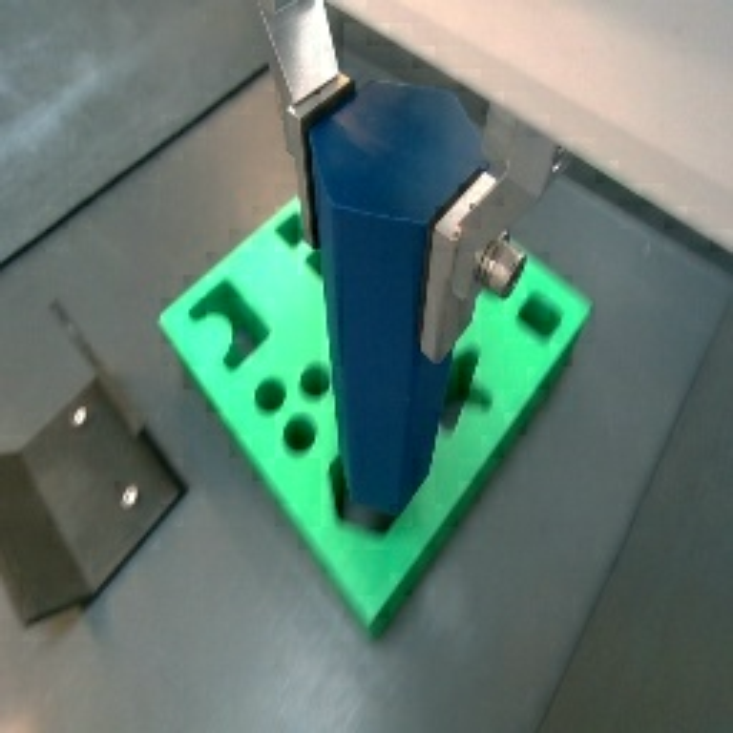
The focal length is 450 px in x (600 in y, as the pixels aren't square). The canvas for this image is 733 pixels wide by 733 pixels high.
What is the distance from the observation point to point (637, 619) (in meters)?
0.257

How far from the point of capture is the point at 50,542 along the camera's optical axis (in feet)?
1.012

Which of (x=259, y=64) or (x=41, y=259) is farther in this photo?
(x=259, y=64)

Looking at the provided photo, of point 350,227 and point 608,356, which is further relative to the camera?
point 608,356

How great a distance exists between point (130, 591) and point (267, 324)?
16.9cm

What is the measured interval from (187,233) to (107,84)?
172 millimetres

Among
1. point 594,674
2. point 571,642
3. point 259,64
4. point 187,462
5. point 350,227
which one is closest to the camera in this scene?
point 350,227

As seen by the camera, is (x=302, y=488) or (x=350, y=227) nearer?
(x=350, y=227)

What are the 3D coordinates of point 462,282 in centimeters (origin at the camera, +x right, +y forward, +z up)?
(2.7, 11.7, 1.7)

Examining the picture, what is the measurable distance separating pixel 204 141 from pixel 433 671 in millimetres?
478

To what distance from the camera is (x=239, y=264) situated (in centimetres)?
36.5

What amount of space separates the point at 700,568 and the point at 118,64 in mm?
628

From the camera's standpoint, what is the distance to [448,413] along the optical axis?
34.9 cm

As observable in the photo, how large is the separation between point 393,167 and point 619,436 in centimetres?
29.6

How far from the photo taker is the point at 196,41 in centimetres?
53.8

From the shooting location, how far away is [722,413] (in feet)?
1.004

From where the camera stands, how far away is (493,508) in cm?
31.9

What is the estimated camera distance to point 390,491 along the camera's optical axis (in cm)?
19.9

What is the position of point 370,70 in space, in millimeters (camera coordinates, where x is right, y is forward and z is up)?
(16, 568, 284)

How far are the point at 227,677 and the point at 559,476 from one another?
0.251 meters

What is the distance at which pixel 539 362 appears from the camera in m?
0.311

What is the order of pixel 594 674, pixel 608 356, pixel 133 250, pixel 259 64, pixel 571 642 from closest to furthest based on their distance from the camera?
pixel 594 674 → pixel 571 642 → pixel 608 356 → pixel 133 250 → pixel 259 64

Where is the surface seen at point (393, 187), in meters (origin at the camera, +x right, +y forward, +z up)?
(0.010, 0.123, 0.037)
